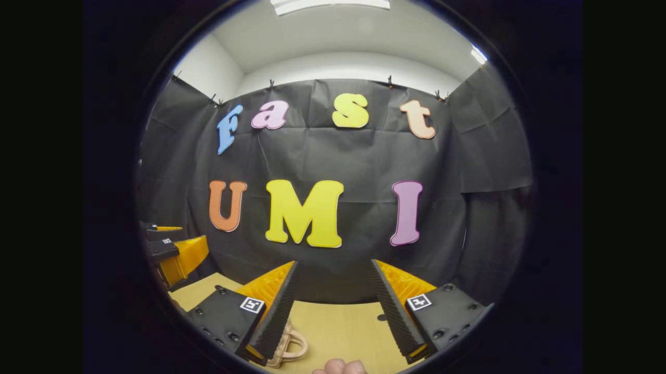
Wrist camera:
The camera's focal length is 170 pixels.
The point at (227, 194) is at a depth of 84.4 cm.
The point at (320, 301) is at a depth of 75.2 cm.
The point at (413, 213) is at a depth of 68.9 cm.
